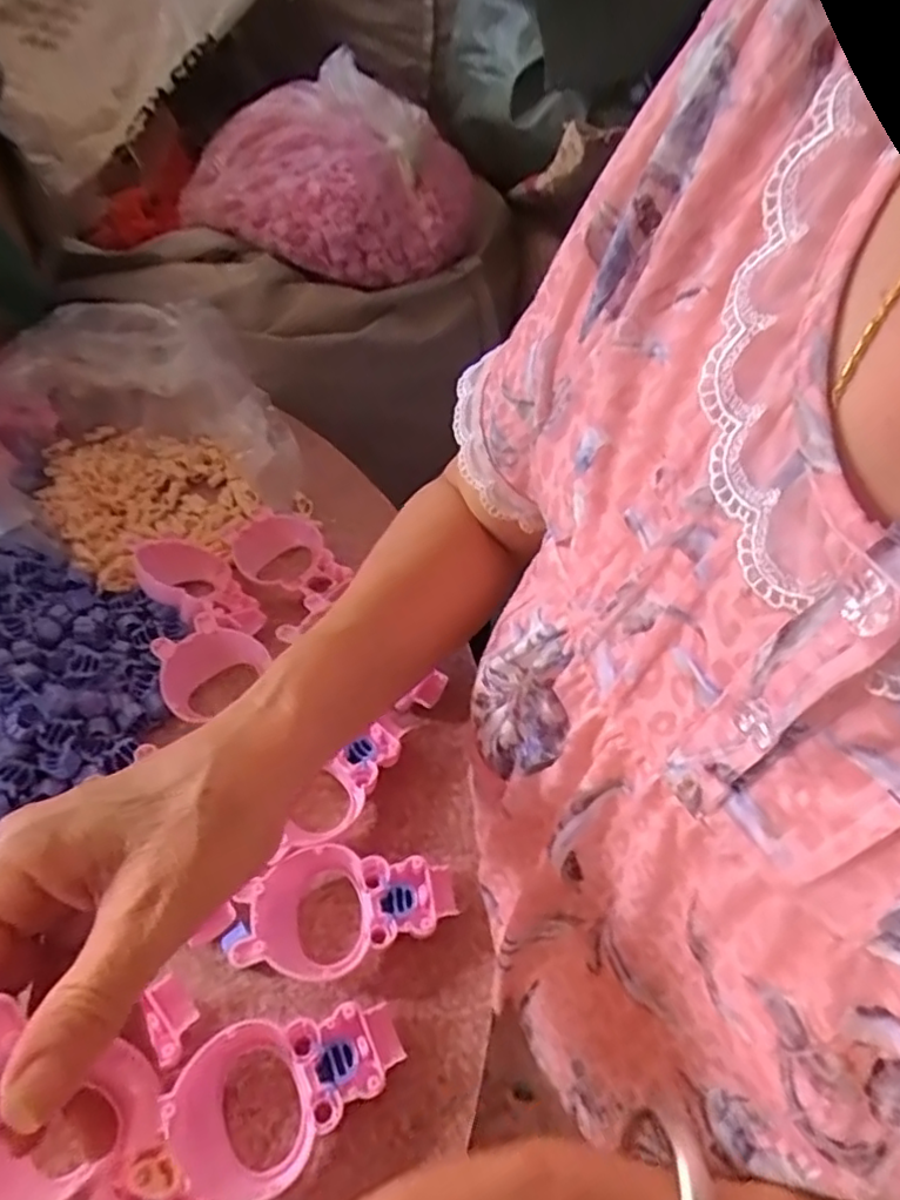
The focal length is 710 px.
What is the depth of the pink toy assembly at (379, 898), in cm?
34.6
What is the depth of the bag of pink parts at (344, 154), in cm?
73.1
